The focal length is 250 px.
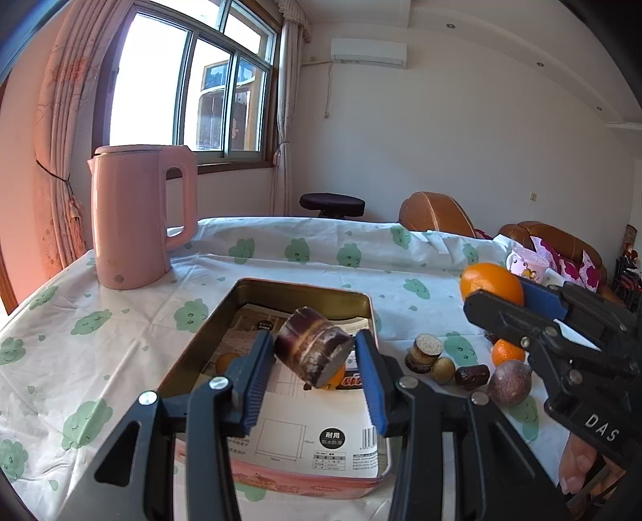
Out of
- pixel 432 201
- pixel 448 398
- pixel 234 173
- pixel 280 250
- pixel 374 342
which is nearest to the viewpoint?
pixel 448 398

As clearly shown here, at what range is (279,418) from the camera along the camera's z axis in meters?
0.168

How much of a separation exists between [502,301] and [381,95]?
270.4cm

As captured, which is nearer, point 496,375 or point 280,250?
point 496,375

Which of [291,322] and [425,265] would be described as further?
[425,265]

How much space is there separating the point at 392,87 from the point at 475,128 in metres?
0.973

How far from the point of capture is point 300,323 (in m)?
0.118

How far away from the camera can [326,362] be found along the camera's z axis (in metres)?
0.106

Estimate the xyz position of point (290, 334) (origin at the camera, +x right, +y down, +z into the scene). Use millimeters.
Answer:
(-12, 29, 116)

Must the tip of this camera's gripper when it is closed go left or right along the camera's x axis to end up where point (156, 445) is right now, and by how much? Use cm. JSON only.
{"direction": "left", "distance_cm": 4.7}

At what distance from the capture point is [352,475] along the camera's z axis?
125 millimetres

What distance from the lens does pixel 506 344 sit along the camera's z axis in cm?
20.9

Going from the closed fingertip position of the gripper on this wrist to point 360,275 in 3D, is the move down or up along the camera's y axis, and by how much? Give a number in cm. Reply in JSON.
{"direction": "up", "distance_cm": 3.2}

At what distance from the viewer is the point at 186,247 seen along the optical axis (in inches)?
16.13

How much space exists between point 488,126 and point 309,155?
203.6 cm

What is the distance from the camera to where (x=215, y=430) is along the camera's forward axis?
0.056 metres

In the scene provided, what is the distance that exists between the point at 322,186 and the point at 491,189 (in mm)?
1889

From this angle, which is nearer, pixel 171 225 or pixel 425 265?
pixel 425 265

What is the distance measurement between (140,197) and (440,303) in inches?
18.73

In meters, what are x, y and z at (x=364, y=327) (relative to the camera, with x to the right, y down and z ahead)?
(0.055, 0.058, 0.263)

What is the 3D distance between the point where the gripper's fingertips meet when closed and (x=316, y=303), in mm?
149

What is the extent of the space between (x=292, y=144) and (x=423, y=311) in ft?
8.373

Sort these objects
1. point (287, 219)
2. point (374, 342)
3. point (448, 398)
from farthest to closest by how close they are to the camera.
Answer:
1. point (287, 219)
2. point (374, 342)
3. point (448, 398)

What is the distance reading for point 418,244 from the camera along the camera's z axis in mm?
458

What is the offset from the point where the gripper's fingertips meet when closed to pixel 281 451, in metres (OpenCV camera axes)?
(-0.023, 0.092, 0.011)

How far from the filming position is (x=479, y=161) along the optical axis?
1.951 meters

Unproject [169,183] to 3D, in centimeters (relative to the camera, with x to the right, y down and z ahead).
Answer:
(-79.3, -49.8, 110.7)
